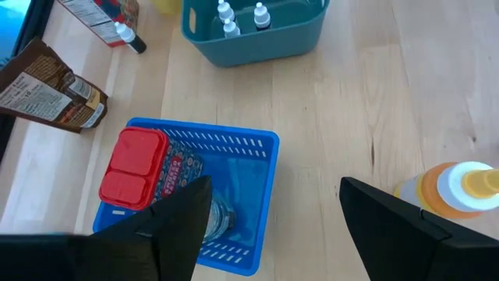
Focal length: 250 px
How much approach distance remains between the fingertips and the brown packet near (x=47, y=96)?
about 17.4 centimetres
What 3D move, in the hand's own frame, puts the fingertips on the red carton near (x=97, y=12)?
20.2 centimetres to the left, then 10.1 centimetres up, then 24.9 centimetres forward
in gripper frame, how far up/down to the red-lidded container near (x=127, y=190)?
4.6 centimetres down
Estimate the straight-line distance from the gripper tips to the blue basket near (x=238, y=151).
about 14.8 centimetres
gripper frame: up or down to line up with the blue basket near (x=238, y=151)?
down
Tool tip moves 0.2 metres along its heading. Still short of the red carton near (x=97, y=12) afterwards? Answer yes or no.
yes
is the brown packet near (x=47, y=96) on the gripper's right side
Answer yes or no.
no
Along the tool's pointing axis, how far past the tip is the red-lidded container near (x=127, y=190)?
about 7.5 centimetres
